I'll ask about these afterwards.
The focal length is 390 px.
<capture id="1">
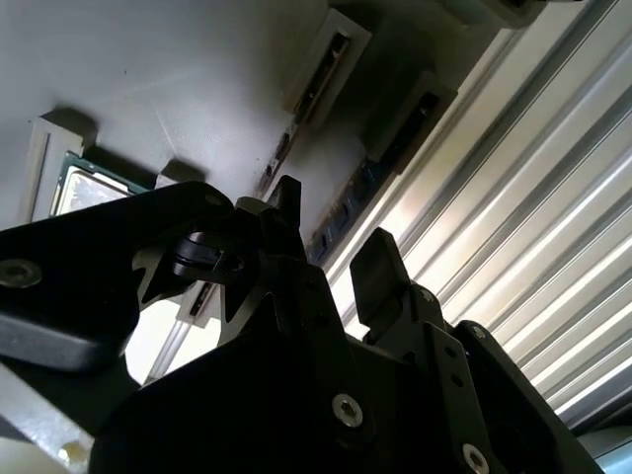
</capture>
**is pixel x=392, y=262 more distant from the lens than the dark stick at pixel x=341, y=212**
no

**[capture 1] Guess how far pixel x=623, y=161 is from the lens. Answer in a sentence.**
Pixel x=623, y=161 is at a depth of 17.7 centimetres.

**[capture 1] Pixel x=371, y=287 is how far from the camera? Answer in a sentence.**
The z-distance from the camera to pixel x=371, y=287 is 13.5 centimetres.

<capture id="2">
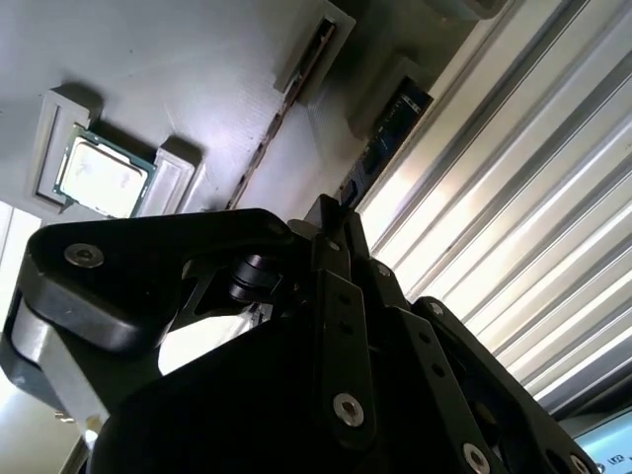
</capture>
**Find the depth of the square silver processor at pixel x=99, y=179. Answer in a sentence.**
Relative to the camera, the square silver processor at pixel x=99, y=179 sits at a depth of 17.4 centimetres.

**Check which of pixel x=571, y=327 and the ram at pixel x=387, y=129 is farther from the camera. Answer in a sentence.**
Out of pixel x=571, y=327 and the ram at pixel x=387, y=129, the one further from the camera is pixel x=571, y=327.

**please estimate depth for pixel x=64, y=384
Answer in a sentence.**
The distance from the camera to pixel x=64, y=384 is 6.7 centimetres.

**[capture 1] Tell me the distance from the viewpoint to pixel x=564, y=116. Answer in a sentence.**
The distance from the camera to pixel x=564, y=116 comes out to 16.6 centimetres.

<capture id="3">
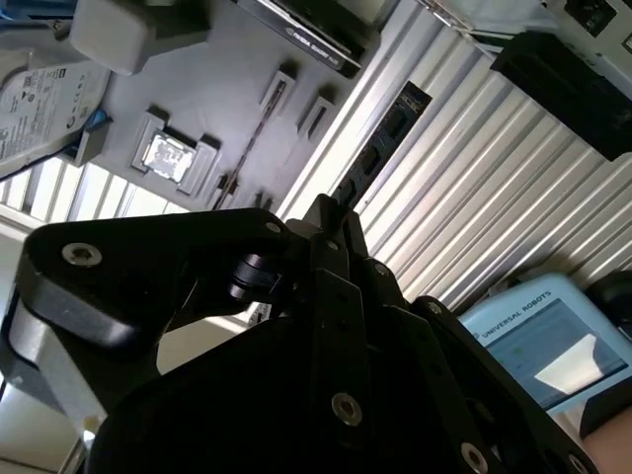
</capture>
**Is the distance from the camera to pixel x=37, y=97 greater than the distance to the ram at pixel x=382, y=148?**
yes

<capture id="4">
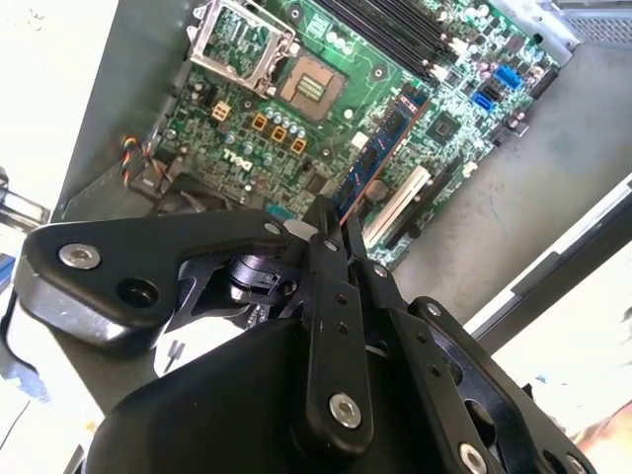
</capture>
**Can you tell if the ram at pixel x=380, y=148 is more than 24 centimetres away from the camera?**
no

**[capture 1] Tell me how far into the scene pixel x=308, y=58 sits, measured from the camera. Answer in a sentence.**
The depth of pixel x=308, y=58 is 13.0 centimetres.

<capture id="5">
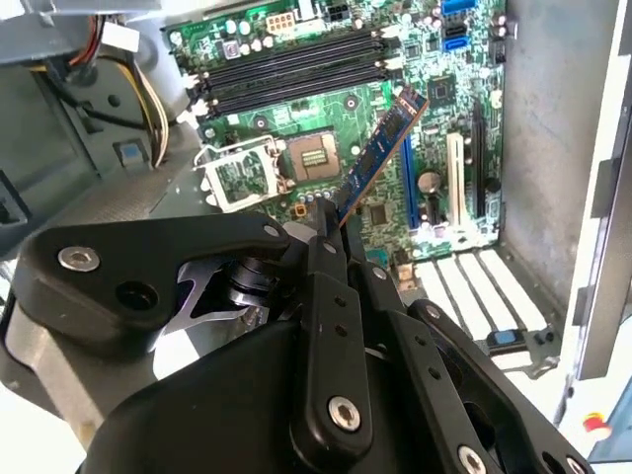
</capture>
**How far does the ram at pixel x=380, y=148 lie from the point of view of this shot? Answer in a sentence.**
The distance from the camera to the ram at pixel x=380, y=148 comes out to 14.8 centimetres.

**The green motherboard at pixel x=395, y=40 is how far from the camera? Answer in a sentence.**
The green motherboard at pixel x=395, y=40 appears at a camera distance of 27.6 centimetres.

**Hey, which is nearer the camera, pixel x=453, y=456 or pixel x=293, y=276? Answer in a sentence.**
Measured from the camera, the closer of pixel x=453, y=456 and pixel x=293, y=276 is pixel x=453, y=456.

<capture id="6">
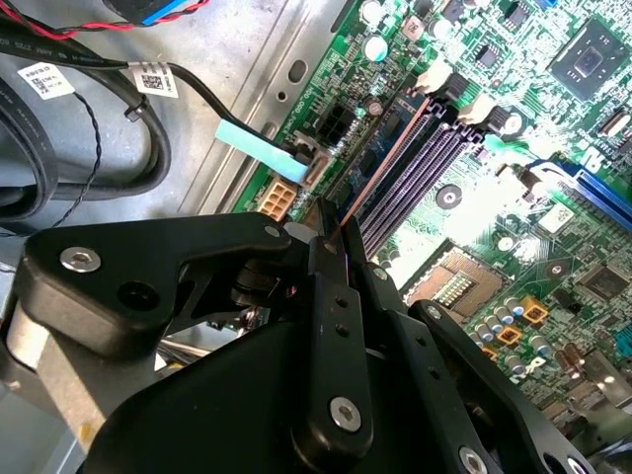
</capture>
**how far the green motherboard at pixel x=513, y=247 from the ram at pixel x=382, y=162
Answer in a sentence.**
Measured point to point, the green motherboard at pixel x=513, y=247 and the ram at pixel x=382, y=162 are 8.6 centimetres apart.

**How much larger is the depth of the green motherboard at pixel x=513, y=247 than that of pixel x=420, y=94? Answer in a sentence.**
Taking pixel x=420, y=94 as the reference, the green motherboard at pixel x=513, y=247 is farther away by 4.7 centimetres.

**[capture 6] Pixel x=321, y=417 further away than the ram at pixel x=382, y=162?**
no

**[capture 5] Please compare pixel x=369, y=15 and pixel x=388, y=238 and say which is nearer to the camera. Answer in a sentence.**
Of pixel x=388, y=238 and pixel x=369, y=15, the one nearer the lens is pixel x=369, y=15.

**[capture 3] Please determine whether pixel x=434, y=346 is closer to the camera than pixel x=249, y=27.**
yes

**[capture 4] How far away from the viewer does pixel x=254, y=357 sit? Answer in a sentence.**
Pixel x=254, y=357 sits 7.4 centimetres from the camera.

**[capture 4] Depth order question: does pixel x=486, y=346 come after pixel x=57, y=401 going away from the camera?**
yes

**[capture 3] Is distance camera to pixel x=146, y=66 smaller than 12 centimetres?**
no

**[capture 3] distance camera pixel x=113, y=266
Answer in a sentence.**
The camera is separated from pixel x=113, y=266 by 7.3 centimetres.

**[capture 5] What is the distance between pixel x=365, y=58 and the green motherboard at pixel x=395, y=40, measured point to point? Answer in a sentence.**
Measured point to point, pixel x=365, y=58 and the green motherboard at pixel x=395, y=40 are 2.6 centimetres apart.

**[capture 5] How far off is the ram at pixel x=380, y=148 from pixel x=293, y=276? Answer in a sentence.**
The estimated distance from the ram at pixel x=380, y=148 to pixel x=293, y=276 is 6.5 centimetres.

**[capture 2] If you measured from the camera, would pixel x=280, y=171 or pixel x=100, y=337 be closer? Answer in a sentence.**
Looking at pixel x=280, y=171 and pixel x=100, y=337, what sits nearer the lens is pixel x=100, y=337.

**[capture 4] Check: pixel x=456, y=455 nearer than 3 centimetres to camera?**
no

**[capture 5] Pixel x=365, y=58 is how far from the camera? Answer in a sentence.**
The distance from the camera to pixel x=365, y=58 is 29.4 centimetres.

